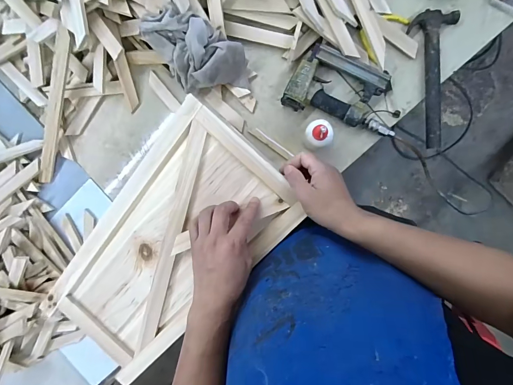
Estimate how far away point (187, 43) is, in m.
0.545
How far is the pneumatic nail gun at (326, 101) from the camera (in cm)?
63.7
